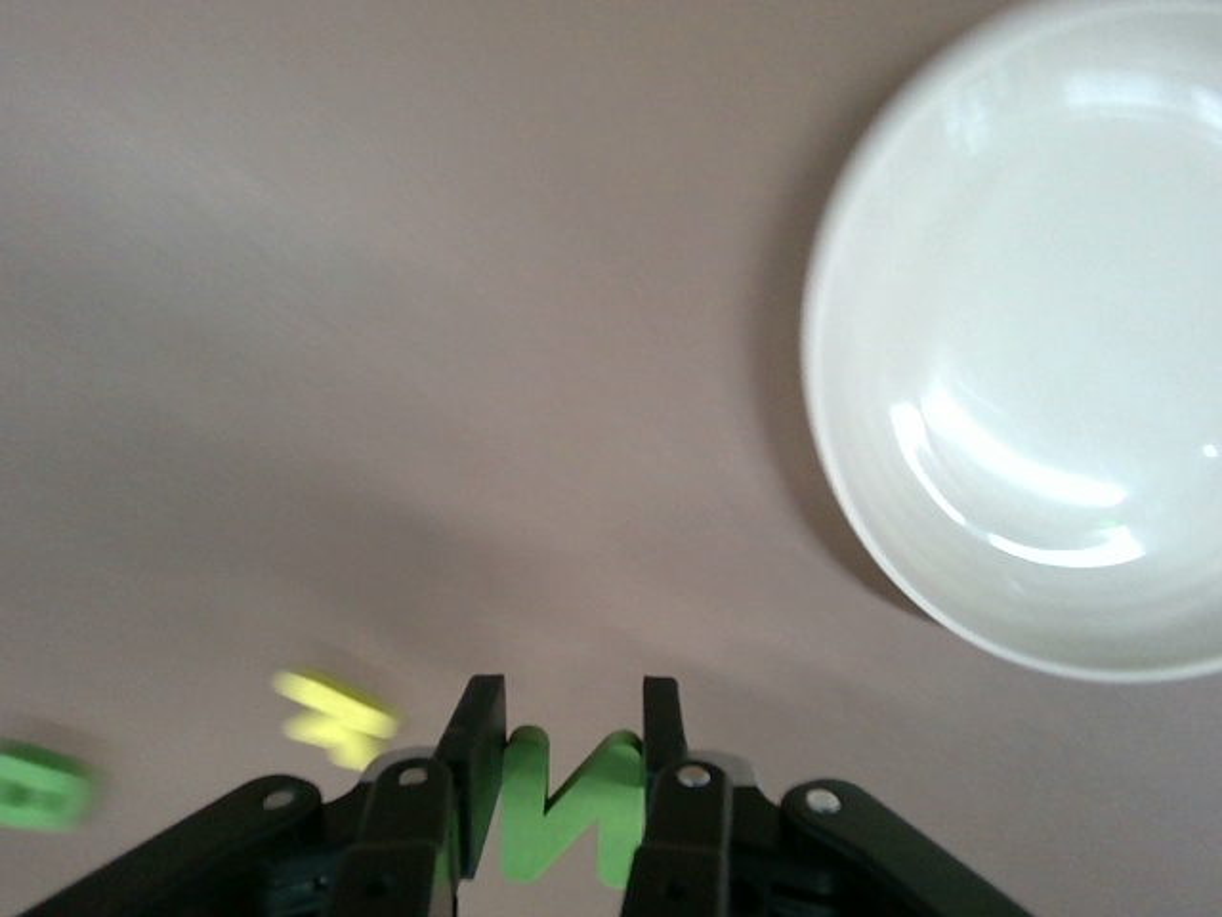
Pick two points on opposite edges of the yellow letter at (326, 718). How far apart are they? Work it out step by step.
Physical size ≈ 2.3 cm
Endpoints: (311, 746), (345, 687)
Apparent size = √((345 - 311)² + (746 - 687)²) = 68 px
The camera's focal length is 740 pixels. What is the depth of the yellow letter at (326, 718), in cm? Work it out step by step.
Distance = focal length · physical size / apparent size = 740 · 2.3 / 68 = 25.0 cm
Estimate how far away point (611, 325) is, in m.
0.237
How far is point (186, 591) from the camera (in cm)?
24.4
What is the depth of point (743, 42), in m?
0.229
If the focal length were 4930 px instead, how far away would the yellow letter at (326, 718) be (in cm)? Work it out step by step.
Distance = focal length · physical size / apparent size = 4930 · 2.3 / 68 = 166.8 cm
